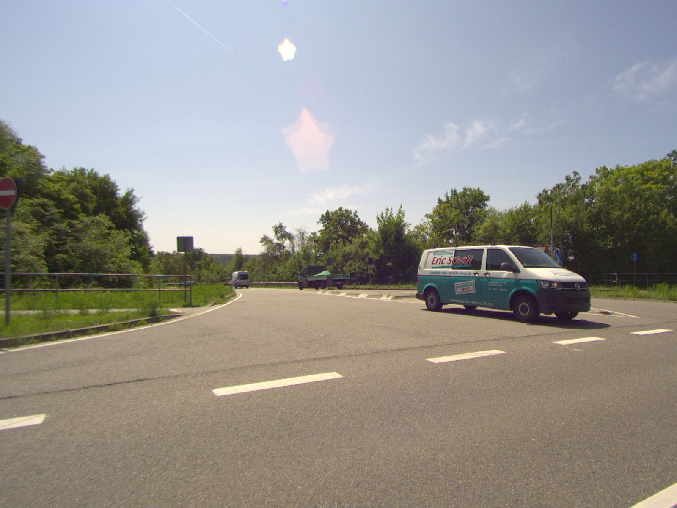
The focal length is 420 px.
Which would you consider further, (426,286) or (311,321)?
(426,286)

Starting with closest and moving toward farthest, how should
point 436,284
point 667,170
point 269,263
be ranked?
1. point 436,284
2. point 667,170
3. point 269,263

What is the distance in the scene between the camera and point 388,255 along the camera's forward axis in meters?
40.4

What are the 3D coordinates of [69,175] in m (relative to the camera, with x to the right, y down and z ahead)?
(-23.74, -6.68, 38.54)

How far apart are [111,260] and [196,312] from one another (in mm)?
24871

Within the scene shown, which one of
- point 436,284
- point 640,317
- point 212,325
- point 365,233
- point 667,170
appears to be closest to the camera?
point 212,325

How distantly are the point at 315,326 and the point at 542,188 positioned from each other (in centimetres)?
4027

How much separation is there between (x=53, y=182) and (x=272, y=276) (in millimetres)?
35331

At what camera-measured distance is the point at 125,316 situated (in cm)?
1020

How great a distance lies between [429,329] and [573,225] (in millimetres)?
30681

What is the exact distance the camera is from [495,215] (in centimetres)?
4007

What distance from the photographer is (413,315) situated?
1047 centimetres

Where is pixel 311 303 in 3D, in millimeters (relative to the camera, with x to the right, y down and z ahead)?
(-920, 1663, 14617)

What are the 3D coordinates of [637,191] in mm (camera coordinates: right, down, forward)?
(25310, -5046, 33709)

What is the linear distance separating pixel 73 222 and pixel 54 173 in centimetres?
601

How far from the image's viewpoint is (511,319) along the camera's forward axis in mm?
9801

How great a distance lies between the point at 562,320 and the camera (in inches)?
377

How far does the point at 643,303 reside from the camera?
46.3 ft

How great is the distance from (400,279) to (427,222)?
9265mm

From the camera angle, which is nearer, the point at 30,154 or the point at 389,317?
the point at 389,317

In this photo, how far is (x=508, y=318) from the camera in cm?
1015

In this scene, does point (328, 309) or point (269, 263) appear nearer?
point (328, 309)

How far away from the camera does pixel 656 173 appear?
3487 cm
